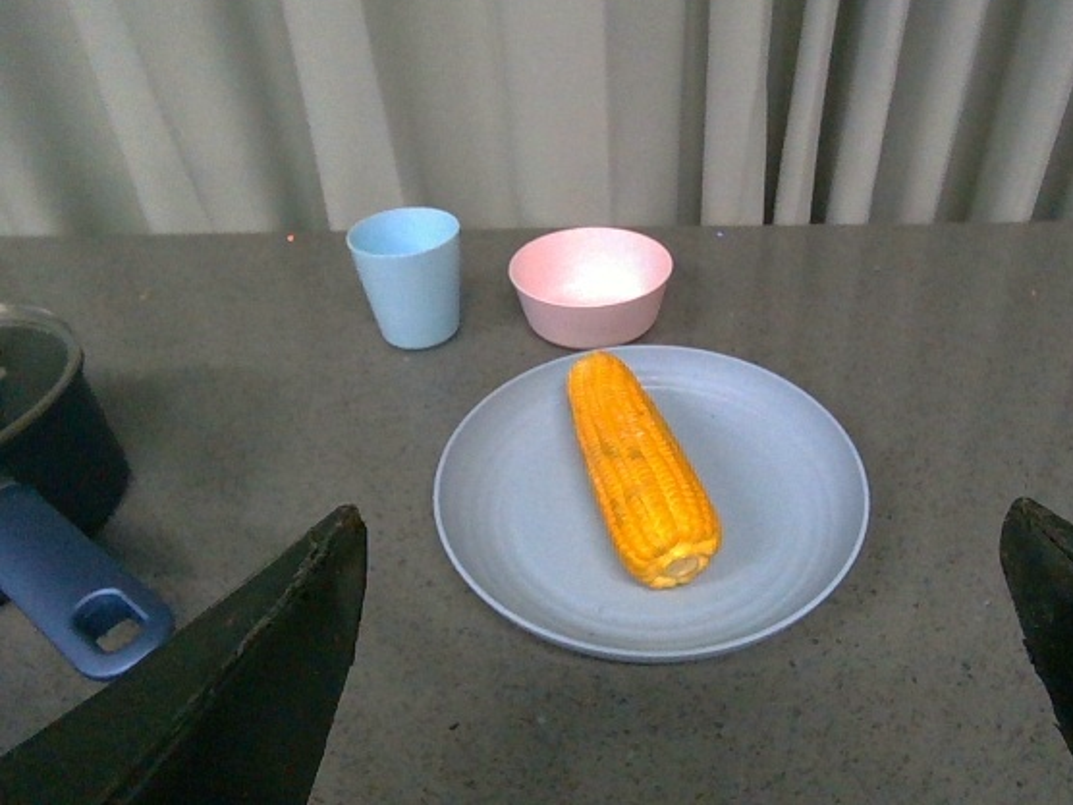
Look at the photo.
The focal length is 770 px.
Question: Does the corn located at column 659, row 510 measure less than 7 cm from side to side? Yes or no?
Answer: yes

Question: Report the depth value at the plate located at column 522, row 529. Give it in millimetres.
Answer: The depth is 398 mm.

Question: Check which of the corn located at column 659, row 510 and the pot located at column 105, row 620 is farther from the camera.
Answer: The corn is deeper.

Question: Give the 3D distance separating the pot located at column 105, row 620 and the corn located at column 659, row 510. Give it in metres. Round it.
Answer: 0.22 m

